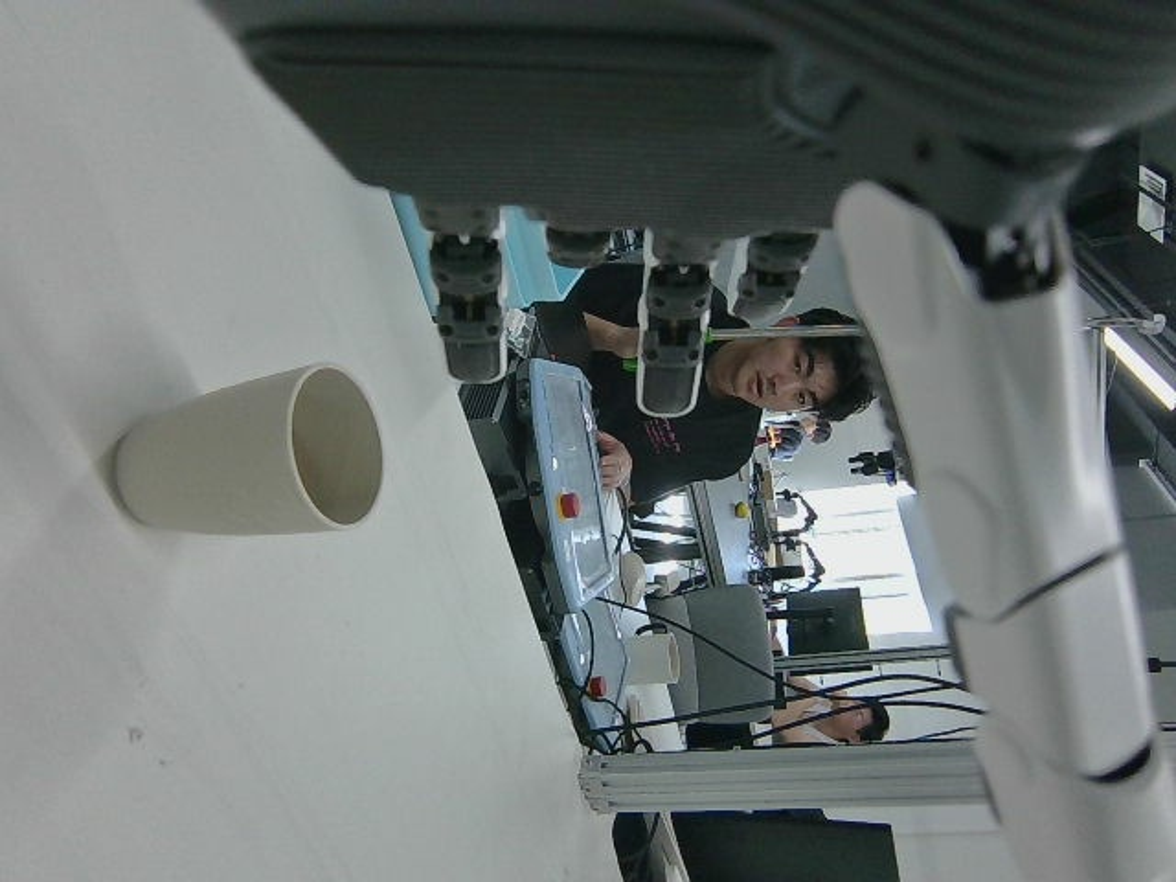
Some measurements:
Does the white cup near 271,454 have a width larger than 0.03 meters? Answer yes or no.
Yes.

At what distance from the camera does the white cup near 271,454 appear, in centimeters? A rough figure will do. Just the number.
36

